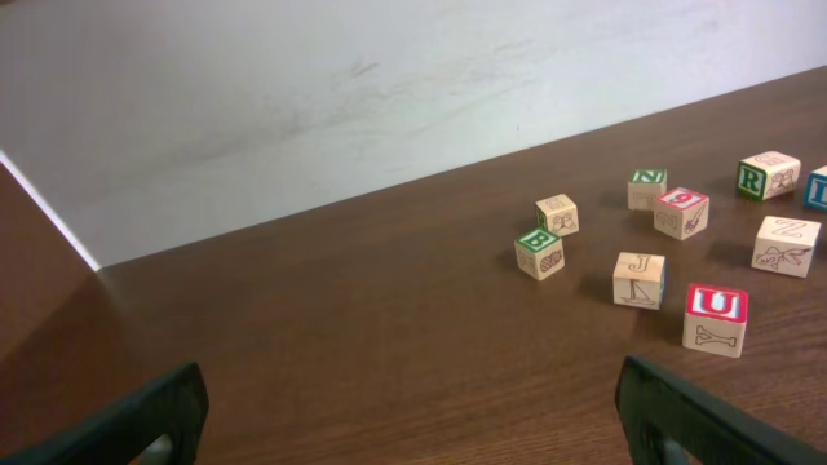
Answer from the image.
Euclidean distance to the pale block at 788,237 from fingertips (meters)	0.326
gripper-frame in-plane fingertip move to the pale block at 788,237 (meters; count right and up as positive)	0.261, -0.057
